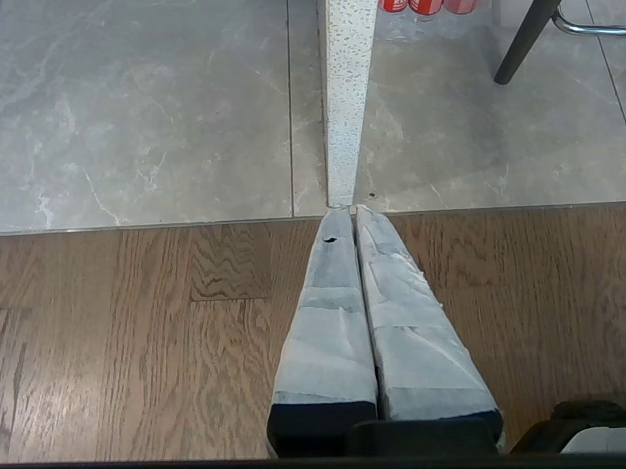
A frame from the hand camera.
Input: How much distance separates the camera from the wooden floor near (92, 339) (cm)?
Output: approx. 65.6 centimetres
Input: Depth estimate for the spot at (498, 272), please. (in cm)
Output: approx. 68.1 centimetres
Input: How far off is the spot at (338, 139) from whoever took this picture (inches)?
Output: approx. 20.6 inches
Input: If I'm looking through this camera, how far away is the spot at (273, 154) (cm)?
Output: approx. 76.2 centimetres
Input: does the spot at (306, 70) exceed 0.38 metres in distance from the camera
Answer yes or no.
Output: yes
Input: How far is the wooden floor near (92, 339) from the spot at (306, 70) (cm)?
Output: approx. 60.4 centimetres
